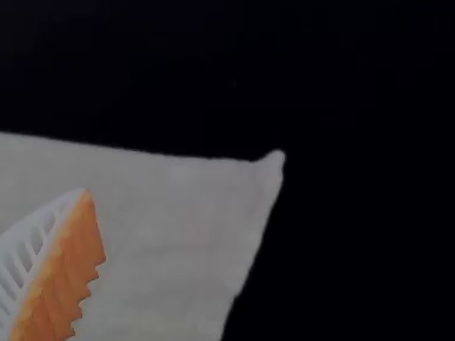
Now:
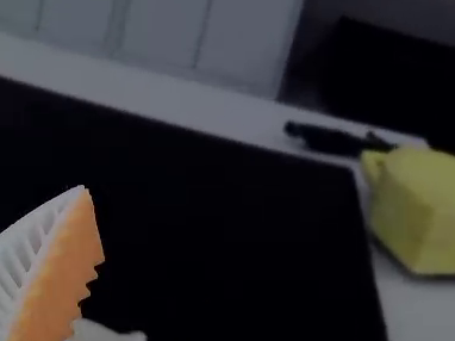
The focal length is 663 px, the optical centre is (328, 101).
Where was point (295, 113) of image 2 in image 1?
out of view
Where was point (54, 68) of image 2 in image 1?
out of view
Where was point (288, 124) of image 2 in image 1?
out of view
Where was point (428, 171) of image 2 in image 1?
out of view
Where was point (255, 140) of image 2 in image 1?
out of view
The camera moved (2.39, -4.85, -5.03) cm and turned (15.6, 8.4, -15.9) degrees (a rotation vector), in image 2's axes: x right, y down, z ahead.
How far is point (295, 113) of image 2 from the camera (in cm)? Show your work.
Same point in image 1: out of view, so can't triangulate
Depth by eye: about 117.4 cm
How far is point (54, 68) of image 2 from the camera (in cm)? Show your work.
Same point in image 1: out of view, so can't triangulate
Depth by eye: about 102.8 cm
